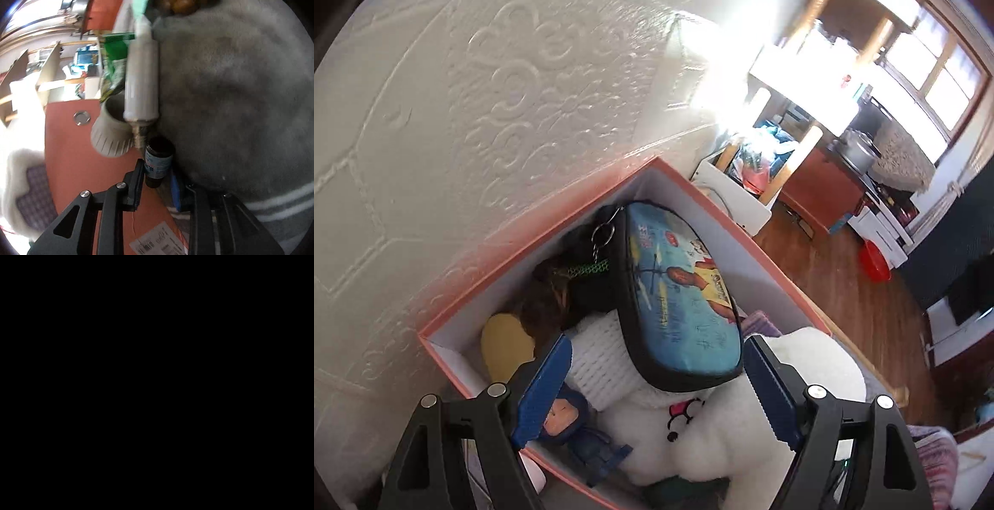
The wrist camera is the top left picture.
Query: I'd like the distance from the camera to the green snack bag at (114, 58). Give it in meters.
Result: 0.09 m
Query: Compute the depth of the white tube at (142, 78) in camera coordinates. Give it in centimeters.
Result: 9 cm
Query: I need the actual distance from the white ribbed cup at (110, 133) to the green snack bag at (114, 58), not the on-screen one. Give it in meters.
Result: 0.07 m
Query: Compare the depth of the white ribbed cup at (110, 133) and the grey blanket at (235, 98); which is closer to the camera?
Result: the grey blanket
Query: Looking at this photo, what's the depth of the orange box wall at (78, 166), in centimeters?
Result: 12 cm
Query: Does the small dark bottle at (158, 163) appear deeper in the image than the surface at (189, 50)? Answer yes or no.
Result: yes
